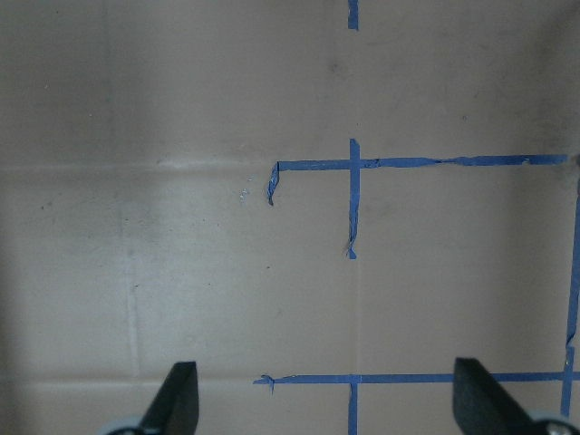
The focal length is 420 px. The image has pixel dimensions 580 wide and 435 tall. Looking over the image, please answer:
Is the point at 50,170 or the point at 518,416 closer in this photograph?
the point at 518,416

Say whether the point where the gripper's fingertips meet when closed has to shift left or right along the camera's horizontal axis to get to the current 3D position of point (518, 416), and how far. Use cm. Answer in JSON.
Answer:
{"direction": "right", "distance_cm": 4.8}

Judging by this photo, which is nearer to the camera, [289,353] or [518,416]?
[518,416]

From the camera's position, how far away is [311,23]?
42.6cm

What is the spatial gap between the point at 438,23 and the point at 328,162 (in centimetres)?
17.7

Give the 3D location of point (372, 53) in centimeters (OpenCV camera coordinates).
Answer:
(8.2, -16.7, 42.8)

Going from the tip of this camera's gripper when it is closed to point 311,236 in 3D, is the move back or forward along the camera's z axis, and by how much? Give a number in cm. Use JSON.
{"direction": "forward", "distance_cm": 29.6}

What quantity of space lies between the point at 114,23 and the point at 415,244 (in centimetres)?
38.9

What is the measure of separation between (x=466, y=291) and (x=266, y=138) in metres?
0.273

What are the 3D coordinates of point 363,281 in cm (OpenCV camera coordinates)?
(7.9, 7.0, 46.2)

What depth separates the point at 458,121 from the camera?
436 mm

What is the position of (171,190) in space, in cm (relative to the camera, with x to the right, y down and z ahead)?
(-12.9, -2.9, 45.2)

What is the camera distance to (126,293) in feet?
1.539

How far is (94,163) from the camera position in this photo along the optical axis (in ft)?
1.475

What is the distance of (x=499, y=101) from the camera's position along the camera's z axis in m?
0.432

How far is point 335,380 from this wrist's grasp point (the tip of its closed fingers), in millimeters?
345

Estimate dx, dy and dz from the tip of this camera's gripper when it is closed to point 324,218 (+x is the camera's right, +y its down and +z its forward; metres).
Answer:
(0.024, -0.056, 0.293)

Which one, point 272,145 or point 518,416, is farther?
point 272,145

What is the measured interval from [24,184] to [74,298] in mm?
136

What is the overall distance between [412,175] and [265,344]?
0.246 metres

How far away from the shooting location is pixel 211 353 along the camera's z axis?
47.7 cm

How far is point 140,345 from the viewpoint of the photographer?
478 mm

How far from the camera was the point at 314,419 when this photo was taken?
1.595 feet

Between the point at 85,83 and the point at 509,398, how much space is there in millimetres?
464

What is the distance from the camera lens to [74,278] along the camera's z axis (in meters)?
0.468
